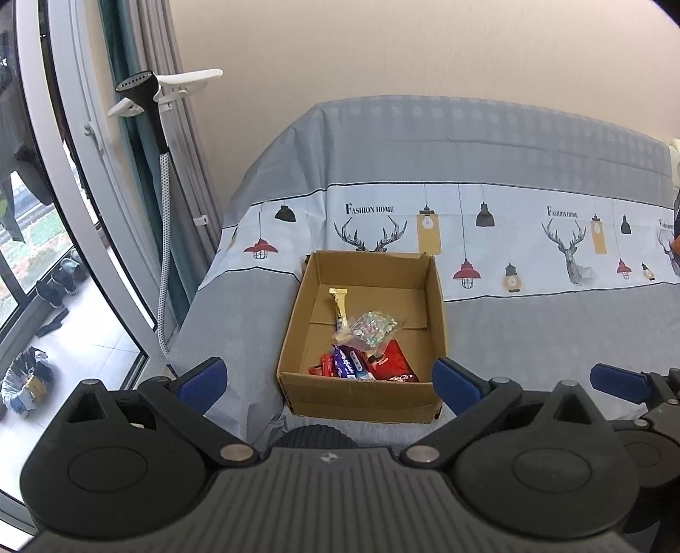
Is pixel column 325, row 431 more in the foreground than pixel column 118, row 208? yep
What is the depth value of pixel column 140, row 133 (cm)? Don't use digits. seventy-six centimetres
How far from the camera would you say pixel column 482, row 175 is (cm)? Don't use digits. seventy-eight centimetres
